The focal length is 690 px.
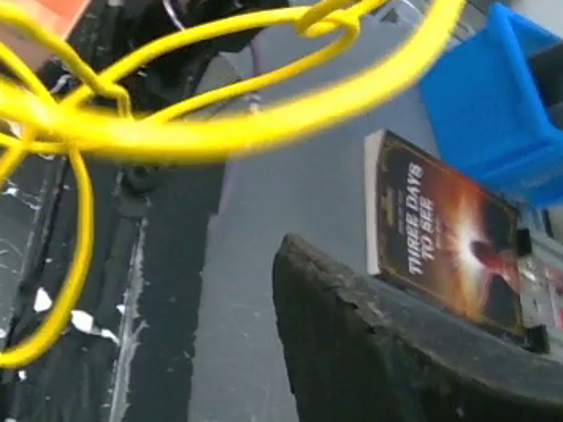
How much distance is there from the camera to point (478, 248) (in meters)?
0.74

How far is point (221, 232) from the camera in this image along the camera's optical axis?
52.3cm

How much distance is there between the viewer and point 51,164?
0.43 m

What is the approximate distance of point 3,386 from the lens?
36.6 centimetres

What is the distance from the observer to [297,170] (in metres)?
0.61

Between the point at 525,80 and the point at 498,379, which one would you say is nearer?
the point at 498,379

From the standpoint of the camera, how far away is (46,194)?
0.42m

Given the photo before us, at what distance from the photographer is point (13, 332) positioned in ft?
1.25

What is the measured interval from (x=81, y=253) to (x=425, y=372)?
36.0cm

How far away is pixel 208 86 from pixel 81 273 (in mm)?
216

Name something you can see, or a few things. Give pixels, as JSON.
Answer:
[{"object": "knotted cables", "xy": [92, 115]}]

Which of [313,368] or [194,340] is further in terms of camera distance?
[194,340]

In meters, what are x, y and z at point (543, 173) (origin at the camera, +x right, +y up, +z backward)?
(0.256, 0.040, -0.771)

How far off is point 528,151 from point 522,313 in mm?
164

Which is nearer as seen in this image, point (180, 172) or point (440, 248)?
point (180, 172)

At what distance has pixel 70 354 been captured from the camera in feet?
1.32

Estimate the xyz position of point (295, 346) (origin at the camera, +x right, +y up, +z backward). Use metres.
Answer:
(0.002, -0.025, -0.136)

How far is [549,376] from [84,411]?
14.13 inches
